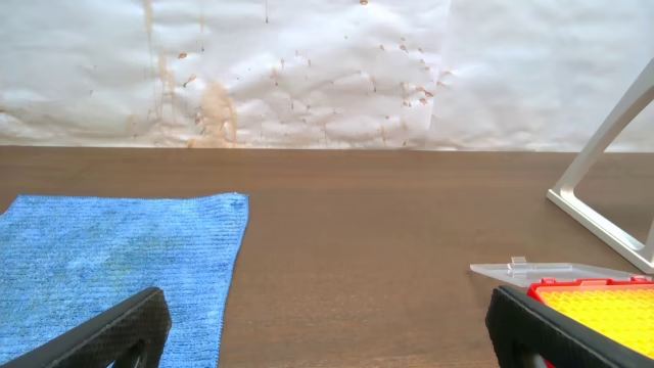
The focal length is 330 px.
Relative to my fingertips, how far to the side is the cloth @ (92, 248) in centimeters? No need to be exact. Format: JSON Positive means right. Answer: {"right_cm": -25}
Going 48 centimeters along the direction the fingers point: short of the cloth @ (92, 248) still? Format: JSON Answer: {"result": false}
